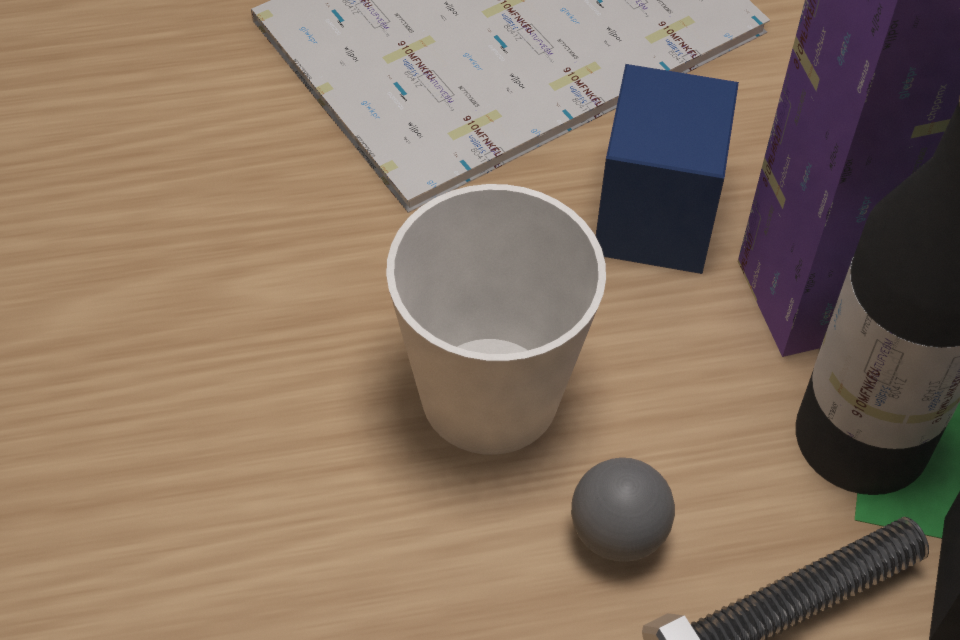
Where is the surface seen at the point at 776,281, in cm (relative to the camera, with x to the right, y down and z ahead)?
(13.3, -1.7, 71.2)

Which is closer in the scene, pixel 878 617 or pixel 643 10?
pixel 878 617

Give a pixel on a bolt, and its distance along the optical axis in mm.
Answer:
[804, 589], 634 mm

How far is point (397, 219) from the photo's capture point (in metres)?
0.77

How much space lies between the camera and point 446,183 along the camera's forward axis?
77.4 centimetres

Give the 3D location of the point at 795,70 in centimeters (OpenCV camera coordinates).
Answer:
(12.7, -10.1, 64.0)

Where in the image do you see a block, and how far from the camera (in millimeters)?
(665,167), 696 millimeters

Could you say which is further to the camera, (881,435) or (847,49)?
(881,435)

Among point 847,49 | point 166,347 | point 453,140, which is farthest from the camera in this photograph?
point 453,140

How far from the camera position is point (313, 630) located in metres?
0.65

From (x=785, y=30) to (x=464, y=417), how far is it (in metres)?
0.32

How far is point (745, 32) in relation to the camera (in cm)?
83.2

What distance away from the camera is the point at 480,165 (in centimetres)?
77.7

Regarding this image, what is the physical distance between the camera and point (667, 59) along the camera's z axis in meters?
0.82

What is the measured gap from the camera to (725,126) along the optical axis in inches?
27.95

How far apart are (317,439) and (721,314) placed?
19.7 cm

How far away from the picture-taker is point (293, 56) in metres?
0.81

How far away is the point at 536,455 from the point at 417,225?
119 mm

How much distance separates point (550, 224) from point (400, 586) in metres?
0.16
